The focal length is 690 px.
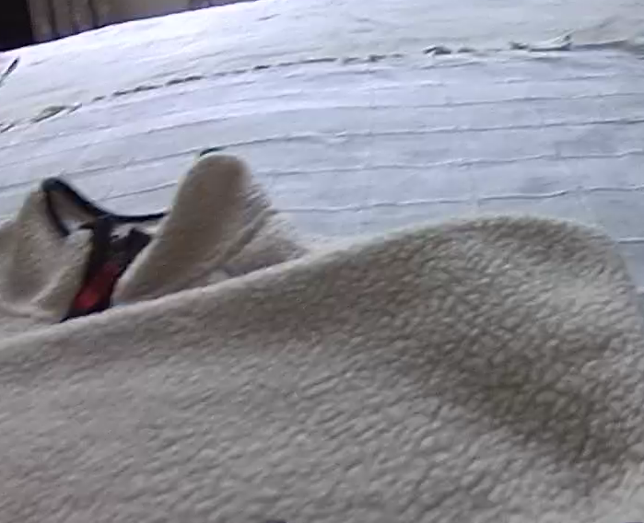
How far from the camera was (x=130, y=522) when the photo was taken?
21.1cm

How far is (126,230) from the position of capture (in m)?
0.410

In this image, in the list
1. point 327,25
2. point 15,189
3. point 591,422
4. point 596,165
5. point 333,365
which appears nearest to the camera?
point 591,422

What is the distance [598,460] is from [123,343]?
0.659ft

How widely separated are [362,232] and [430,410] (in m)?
0.197

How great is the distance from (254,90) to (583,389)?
1.909ft

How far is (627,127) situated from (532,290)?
1.090ft

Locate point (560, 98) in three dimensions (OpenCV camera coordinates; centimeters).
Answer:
(21.3, -15.6, 59.3)

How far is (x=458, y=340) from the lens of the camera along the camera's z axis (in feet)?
0.823

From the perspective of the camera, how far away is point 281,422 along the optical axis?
241 millimetres

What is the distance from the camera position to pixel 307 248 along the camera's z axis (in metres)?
0.338

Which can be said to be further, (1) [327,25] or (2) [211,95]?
(1) [327,25]

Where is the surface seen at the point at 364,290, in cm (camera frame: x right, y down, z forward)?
(1.8, 1.2, 28.4)

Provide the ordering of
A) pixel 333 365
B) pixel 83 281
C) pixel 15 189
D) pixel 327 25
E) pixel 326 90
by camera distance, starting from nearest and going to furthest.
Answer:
pixel 333 365 < pixel 83 281 < pixel 15 189 < pixel 326 90 < pixel 327 25

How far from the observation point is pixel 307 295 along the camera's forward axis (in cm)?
29.0

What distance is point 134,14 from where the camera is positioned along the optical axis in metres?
2.349

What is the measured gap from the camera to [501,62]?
0.717m

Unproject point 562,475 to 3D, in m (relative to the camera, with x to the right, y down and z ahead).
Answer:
(0.075, 0.067, 0.199)

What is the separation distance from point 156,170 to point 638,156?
1.257ft

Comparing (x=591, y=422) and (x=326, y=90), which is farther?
(x=326, y=90)

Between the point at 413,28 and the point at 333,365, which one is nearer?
the point at 333,365

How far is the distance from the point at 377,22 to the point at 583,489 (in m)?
0.899

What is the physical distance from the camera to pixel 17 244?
1.353 feet
